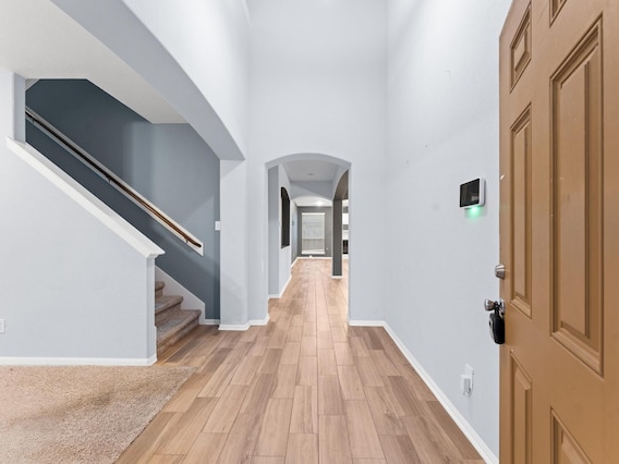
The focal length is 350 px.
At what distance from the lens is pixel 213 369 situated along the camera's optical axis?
9.76ft

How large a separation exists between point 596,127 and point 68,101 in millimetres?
5466

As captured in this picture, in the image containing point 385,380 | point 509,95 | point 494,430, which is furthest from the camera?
point 385,380

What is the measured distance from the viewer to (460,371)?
209cm

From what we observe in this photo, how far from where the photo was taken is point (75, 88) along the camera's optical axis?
14.5ft

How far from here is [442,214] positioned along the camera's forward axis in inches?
95.6

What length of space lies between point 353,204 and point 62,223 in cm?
303

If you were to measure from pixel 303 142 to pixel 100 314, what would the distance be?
286 centimetres

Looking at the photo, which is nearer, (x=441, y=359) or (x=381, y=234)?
(x=441, y=359)

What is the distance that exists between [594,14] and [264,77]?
4.24 metres

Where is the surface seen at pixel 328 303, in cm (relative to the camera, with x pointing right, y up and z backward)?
(32, -119, -582)

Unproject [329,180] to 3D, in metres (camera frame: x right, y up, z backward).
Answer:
(0.62, 1.59, -10.65)

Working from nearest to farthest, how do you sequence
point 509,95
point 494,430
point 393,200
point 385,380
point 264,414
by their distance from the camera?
point 509,95, point 494,430, point 264,414, point 385,380, point 393,200

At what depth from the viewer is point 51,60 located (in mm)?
2889

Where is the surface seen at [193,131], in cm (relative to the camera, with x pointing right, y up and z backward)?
(-151, 131, -452)

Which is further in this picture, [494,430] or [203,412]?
[203,412]

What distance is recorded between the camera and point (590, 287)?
1.97 ft

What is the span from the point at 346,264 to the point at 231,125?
1040 centimetres

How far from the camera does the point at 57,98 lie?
4440 mm

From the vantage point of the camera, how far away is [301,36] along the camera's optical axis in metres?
4.36

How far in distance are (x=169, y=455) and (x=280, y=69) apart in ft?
13.5

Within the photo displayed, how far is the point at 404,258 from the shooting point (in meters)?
3.42

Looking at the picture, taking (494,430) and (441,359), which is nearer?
(494,430)
